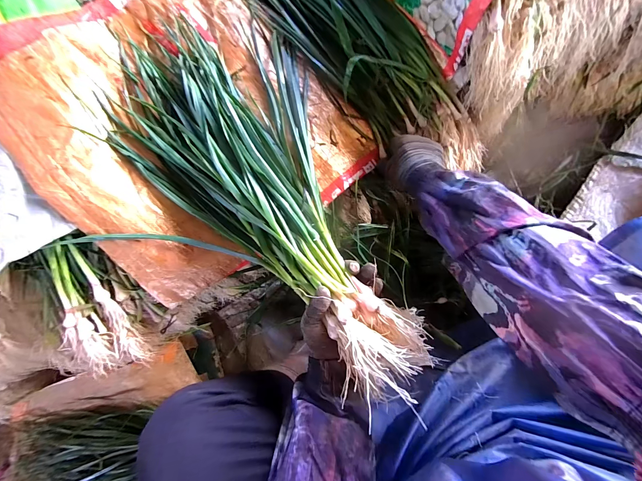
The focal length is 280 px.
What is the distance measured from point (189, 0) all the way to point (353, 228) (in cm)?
51.3

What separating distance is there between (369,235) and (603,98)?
1.719ft

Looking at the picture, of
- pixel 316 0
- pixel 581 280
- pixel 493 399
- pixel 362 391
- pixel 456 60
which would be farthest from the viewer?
pixel 316 0

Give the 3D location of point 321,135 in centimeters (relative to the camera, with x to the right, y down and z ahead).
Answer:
(0.0, -17.6, 47.3)

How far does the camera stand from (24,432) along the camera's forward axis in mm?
762

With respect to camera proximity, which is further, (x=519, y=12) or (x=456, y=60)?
(x=456, y=60)

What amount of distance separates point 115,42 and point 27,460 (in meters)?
1.066

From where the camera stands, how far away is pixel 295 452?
12.37 inches

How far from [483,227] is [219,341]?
717mm

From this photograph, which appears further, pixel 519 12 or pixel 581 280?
pixel 519 12

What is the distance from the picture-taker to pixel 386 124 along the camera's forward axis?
1.639 feet

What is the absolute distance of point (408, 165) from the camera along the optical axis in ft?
1.343

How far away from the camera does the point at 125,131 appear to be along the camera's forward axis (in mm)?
455

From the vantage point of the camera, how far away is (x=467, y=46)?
413 millimetres

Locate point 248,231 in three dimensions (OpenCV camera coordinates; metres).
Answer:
(-0.103, -0.013, 0.403)

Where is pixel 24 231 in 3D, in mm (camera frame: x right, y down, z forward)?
(-424, -12, 404)

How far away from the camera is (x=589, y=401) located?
19.2cm

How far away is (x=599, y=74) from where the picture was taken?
1.627 feet

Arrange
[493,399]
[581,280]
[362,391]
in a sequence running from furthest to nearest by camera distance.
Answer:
[493,399]
[362,391]
[581,280]

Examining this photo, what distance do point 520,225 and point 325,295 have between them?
0.213m

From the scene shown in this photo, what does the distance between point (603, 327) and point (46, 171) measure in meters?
0.642

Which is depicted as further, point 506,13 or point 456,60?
point 456,60

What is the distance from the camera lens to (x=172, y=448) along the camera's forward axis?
0.994ft
